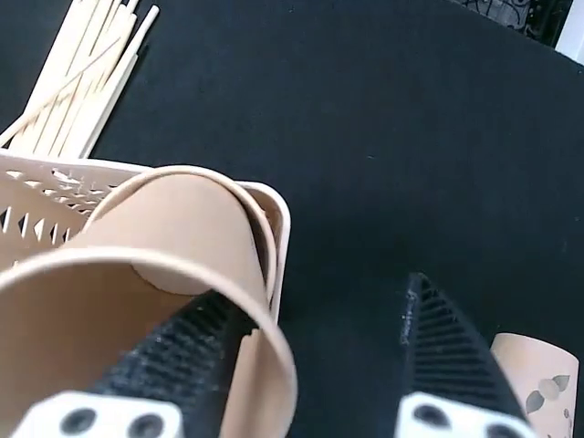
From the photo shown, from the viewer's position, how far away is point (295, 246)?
33.0 cm

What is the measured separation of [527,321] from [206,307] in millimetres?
321

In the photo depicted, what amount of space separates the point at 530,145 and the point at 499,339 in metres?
0.183

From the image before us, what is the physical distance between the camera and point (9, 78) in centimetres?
32.5

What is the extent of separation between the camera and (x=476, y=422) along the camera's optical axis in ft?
0.246

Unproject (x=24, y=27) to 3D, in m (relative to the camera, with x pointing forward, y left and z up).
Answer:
(0.334, 0.227, 0.157)

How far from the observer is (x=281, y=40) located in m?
0.364

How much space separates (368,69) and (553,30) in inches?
48.82

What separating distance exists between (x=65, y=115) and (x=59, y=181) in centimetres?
14.5

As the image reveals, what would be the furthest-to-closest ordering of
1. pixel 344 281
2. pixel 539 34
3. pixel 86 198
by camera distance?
pixel 539 34, pixel 344 281, pixel 86 198

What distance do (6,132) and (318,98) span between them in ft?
0.796

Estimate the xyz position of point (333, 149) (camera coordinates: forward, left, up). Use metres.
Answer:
(0.351, -0.027, 0.060)

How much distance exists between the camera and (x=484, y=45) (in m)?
0.392

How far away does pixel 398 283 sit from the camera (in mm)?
336

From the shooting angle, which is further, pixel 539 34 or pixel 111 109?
pixel 539 34

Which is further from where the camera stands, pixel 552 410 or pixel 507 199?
pixel 507 199

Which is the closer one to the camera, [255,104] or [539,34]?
[255,104]

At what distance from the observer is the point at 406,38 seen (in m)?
0.383

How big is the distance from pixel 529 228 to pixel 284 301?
8.71 inches

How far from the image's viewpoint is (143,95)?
0.336 metres

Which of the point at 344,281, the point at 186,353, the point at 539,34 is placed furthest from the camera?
the point at 539,34

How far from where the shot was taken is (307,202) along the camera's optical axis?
338 millimetres

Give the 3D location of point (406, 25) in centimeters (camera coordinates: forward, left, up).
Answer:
(38.6, -9.7, 18.2)
